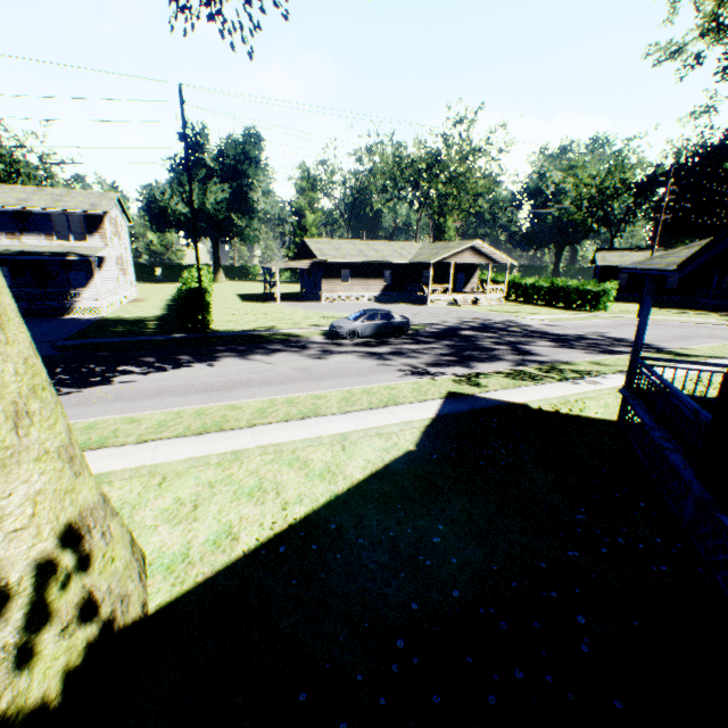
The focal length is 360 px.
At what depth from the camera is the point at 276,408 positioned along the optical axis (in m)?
11.1

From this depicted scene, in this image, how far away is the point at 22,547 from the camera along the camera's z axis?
319 centimetres

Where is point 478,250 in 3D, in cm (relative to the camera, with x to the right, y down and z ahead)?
(1216, -1204, 3872)

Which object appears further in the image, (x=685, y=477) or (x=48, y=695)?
(x=685, y=477)

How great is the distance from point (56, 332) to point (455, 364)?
76.3 ft

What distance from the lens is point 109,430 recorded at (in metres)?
9.55

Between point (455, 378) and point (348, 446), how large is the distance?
6739mm

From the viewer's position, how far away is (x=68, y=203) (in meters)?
30.1

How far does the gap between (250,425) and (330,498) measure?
384 cm

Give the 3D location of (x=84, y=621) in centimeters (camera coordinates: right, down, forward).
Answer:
(-277, 255, 361)

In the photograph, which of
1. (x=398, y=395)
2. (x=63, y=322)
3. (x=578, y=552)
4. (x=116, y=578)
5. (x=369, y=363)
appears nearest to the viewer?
(x=116, y=578)

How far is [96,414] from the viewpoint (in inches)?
424

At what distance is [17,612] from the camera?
3104 mm

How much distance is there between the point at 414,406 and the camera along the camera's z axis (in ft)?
37.8

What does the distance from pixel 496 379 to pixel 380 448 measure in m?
7.27

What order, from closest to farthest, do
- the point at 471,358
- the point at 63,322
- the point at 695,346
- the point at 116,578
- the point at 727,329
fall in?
the point at 116,578, the point at 471,358, the point at 695,346, the point at 63,322, the point at 727,329

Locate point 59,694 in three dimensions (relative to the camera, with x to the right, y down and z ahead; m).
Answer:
(-2.70, 2.93, 3.23)

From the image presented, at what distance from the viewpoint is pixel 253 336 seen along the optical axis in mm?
21406

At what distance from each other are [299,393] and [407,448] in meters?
4.84

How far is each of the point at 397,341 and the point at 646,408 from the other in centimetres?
1334

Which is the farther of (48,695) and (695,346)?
(695,346)

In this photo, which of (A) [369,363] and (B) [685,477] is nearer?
(B) [685,477]

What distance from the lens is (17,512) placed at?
10.4ft
